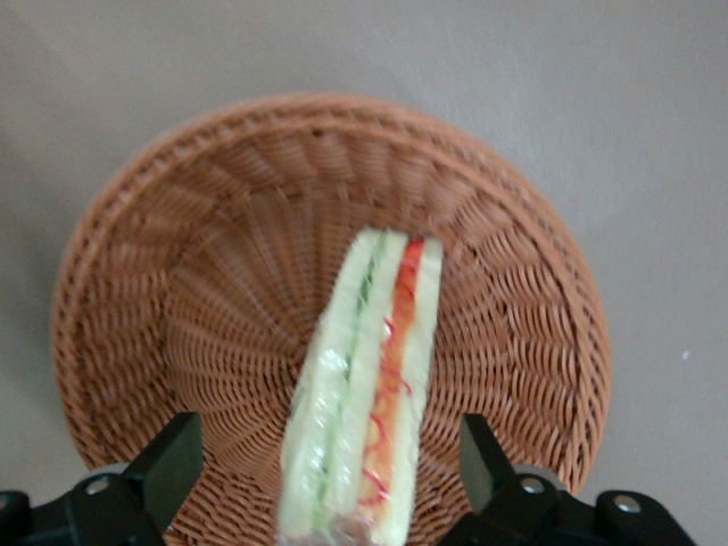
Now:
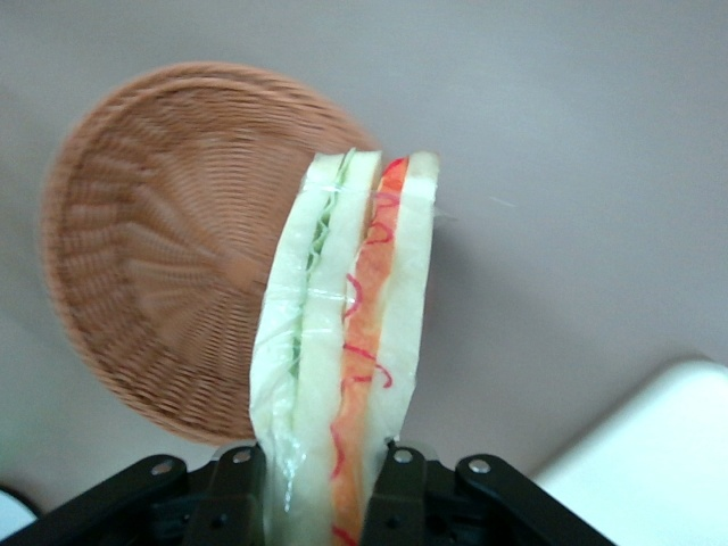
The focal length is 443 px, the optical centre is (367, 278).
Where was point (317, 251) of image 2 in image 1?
moved
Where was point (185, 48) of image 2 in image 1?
[320, 63]
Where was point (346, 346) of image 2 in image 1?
moved
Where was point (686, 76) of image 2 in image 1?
out of view
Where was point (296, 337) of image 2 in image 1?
moved
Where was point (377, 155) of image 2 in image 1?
moved
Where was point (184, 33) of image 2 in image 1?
[324, 43]
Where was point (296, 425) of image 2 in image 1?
moved
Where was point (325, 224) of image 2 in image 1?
moved
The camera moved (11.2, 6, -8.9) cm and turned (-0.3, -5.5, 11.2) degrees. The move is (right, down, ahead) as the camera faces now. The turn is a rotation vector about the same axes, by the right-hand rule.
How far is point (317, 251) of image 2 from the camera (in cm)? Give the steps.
Same point in image 1: it moved, so can't triangulate
Estimated depth ≈ 14.1 cm
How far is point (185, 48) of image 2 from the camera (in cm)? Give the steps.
Same point in image 1: (320, 63)
Lens distortion: small
With the camera's turn undone = (320, 63) rotated by (0.3, 5.5, -11.2) degrees = (322, 71)
Disparity in x = 322 - 185 = 137 px
Pixels from centre = 322 - 367 = -45 px
Depth = (focal length × move right - pixels from centre × move ahead) / disparity = (443 × 11.2 - (-45) × (-8.9)) / 137 = (4961.6 - 400.5) / 137 = 4561.1 / 137 = 33.3 cm
